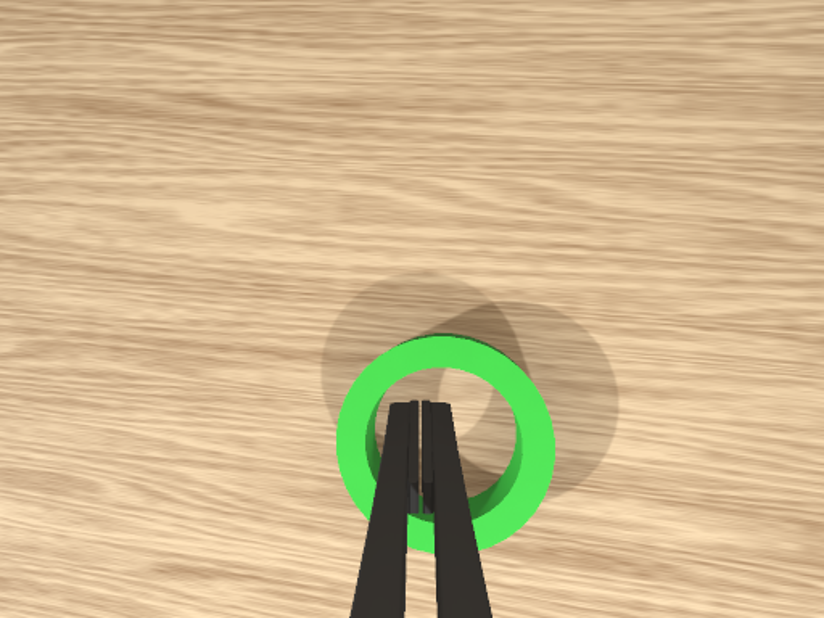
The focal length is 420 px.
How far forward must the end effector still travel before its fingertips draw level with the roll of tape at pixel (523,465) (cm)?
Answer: Approximately 7.4 cm.
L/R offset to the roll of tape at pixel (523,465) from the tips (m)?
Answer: Roughly 0.050 m to the right.
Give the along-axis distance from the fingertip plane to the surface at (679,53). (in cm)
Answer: About 16.4 cm, forward only.
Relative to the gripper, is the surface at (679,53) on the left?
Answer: no
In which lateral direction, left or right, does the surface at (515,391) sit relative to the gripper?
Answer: Right, that's it.
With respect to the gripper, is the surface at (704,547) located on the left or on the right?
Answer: Confirmed: right.
